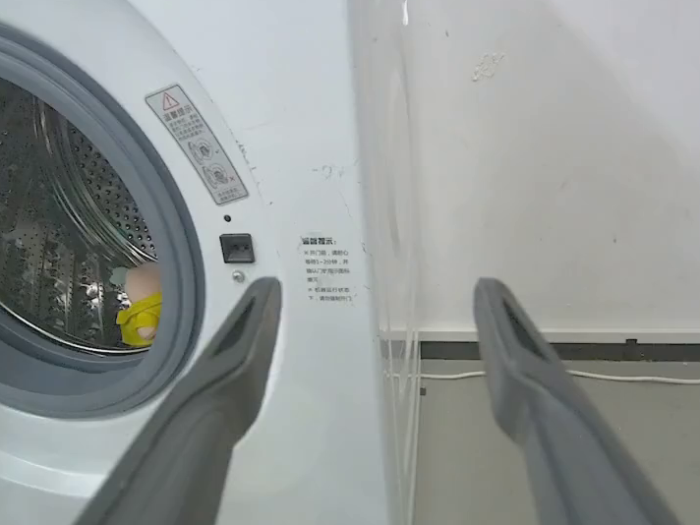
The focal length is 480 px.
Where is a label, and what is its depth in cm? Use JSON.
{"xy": [169, 102], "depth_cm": 30.4}
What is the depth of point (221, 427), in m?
0.077
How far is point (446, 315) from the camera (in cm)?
93.0
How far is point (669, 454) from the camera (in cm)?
71.5
